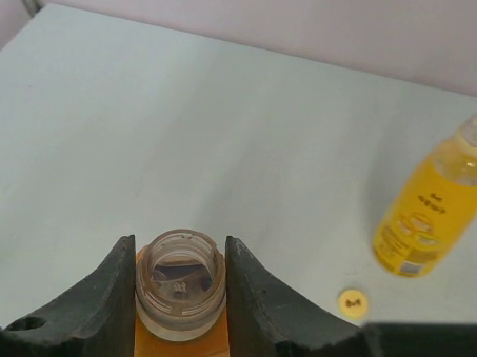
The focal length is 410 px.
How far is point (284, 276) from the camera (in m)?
0.473
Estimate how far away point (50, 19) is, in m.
0.828
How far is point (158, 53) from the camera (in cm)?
71.2
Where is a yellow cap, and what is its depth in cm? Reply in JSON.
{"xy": [354, 302], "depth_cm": 43.6}
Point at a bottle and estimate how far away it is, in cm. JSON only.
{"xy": [440, 200], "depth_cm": 32.7}
